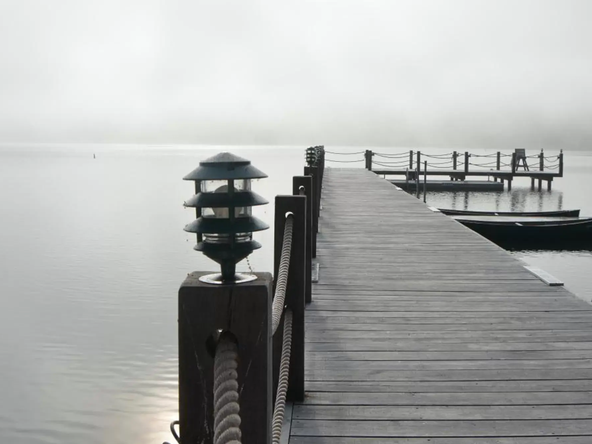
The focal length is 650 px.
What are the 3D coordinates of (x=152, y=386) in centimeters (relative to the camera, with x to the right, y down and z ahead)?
(-173, 199, 809)

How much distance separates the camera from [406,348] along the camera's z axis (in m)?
3.61

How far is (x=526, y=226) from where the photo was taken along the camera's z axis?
49.2 ft

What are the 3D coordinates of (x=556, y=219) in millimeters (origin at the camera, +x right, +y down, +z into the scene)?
(6260, -53, 15563)

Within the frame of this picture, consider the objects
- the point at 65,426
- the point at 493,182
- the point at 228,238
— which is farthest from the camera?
the point at 493,182

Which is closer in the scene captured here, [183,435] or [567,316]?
[183,435]

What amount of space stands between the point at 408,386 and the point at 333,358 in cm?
51

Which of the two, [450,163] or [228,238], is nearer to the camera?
[228,238]

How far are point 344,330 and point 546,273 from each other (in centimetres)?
273

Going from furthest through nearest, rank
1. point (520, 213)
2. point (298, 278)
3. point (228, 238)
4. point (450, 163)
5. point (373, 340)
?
point (450, 163) → point (520, 213) → point (373, 340) → point (298, 278) → point (228, 238)

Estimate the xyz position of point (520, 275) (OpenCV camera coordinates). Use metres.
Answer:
(1.94, 0.47, 5.64)

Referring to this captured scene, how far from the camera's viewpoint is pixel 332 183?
1762cm

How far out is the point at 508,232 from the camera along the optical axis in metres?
15.0

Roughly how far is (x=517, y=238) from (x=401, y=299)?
37.3ft

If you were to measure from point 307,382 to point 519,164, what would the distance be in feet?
113

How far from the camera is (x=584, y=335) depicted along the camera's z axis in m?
3.86

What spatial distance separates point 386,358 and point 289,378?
0.79 meters

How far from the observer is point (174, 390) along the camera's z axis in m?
8.13

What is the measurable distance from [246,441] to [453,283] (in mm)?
4005

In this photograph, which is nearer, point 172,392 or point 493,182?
point 172,392

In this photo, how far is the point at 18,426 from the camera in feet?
23.2

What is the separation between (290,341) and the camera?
2.70 metres

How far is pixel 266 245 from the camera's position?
18.1m
